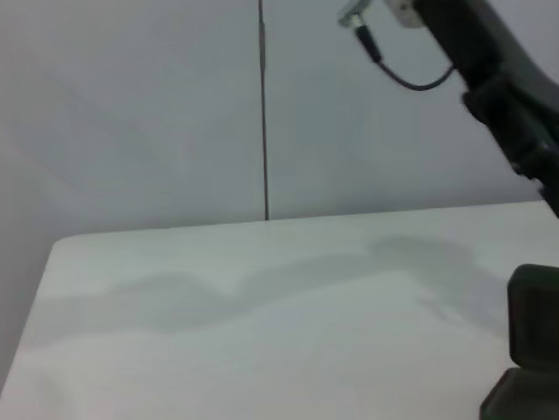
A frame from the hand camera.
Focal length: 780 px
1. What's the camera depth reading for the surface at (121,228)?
32.3 in.
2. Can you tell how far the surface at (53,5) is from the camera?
29.0 in.
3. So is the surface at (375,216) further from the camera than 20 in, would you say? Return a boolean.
True
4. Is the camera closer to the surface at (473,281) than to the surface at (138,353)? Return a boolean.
False
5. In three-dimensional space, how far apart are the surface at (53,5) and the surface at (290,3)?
8.9 in.
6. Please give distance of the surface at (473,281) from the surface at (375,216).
7.6 in.
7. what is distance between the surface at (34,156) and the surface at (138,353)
12.0 in.
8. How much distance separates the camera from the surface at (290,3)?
30.7 in.
